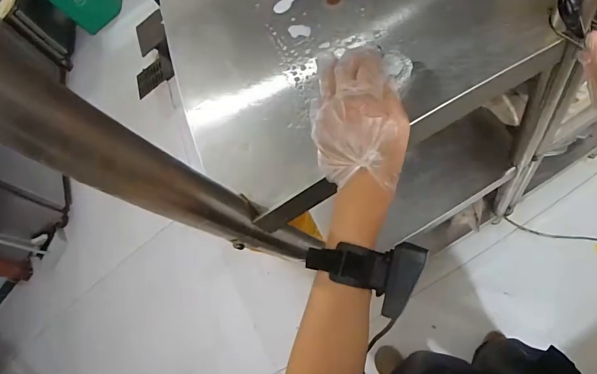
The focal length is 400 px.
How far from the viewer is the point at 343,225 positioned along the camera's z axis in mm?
356

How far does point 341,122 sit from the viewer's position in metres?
0.35

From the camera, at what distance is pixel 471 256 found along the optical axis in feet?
3.99

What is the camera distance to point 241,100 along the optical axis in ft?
1.56

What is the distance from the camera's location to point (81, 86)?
232.1 centimetres

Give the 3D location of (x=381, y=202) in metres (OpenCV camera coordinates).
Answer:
(0.075, 0.014, 0.360)

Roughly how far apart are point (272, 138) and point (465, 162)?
0.53 m

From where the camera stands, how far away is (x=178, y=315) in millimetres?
1633

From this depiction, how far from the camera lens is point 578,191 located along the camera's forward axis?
118.3 cm

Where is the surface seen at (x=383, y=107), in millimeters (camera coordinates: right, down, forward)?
(76, -73, 357)

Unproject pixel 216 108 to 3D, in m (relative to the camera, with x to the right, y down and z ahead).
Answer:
(-0.105, -0.094, 0.486)

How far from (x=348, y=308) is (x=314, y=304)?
0.03 meters

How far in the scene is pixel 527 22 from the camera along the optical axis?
0.36 m

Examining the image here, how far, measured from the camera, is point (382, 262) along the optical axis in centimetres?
35.1
